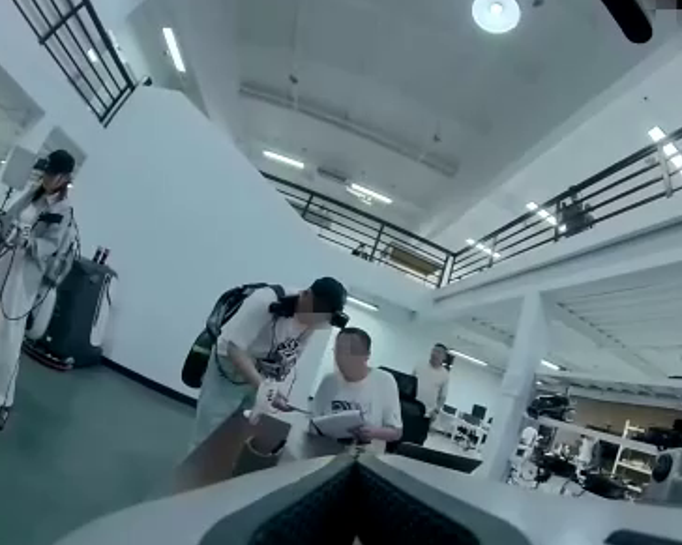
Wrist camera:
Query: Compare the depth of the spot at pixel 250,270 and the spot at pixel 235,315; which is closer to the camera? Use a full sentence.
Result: Between the spot at pixel 250,270 and the spot at pixel 235,315, the one closer to the camera is the spot at pixel 235,315.
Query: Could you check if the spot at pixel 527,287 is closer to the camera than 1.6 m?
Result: no
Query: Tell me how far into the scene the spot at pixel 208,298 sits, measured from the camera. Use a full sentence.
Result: The image puts the spot at pixel 208,298 at a depth of 3.12 m.
